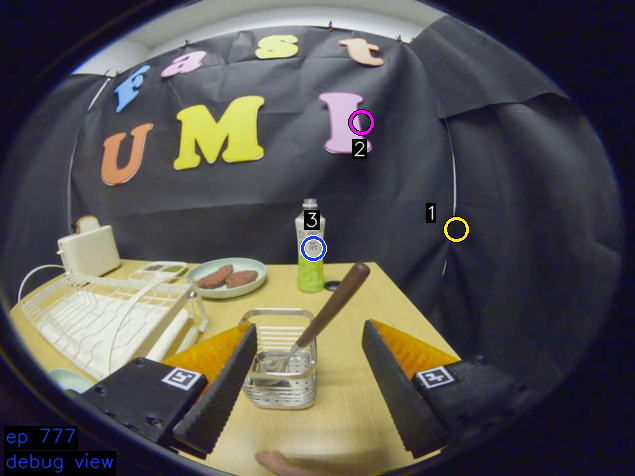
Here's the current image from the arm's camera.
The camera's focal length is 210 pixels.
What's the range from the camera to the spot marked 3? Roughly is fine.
409 millimetres
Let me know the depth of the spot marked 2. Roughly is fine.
627 millimetres
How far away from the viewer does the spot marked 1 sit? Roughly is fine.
673 millimetres
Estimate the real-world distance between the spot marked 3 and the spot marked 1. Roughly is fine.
593 millimetres
